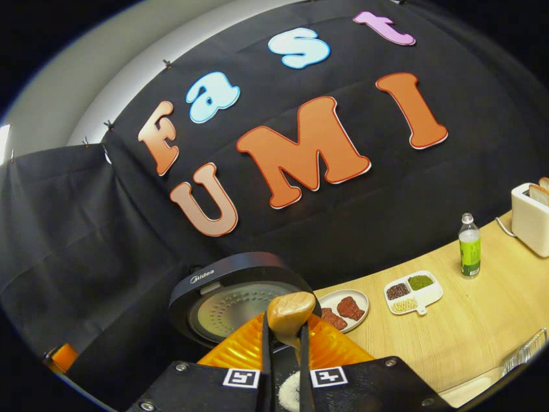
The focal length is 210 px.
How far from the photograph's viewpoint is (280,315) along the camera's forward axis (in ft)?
0.355

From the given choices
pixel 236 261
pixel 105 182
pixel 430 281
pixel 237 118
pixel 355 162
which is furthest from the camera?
pixel 105 182

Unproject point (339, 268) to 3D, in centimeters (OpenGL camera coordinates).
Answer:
(24.7, -26.7, -73.1)

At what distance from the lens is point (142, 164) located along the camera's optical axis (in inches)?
35.33

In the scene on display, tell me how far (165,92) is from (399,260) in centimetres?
128.4

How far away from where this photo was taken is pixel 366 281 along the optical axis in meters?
0.651

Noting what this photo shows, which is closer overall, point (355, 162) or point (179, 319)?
point (179, 319)

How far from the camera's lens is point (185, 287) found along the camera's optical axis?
227mm

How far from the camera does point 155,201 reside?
0.953 m

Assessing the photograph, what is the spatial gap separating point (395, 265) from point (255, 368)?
2.526 ft

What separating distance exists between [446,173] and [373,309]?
561 mm

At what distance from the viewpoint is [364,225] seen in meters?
0.661

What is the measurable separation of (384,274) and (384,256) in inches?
3.02

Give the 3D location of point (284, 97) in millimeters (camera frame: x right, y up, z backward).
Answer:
(30, 419, -621)

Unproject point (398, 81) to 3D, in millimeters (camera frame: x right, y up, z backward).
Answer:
(405, 488, -485)

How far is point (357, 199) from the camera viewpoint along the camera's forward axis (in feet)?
2.118

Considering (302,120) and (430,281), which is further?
(302,120)

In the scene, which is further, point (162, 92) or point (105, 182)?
point (105, 182)

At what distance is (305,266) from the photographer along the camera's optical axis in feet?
2.542

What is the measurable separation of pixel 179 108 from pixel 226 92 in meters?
0.239

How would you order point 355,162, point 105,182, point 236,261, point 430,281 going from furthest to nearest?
point 105,182, point 355,162, point 430,281, point 236,261

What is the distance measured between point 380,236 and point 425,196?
226 mm

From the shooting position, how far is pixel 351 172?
62.6 cm
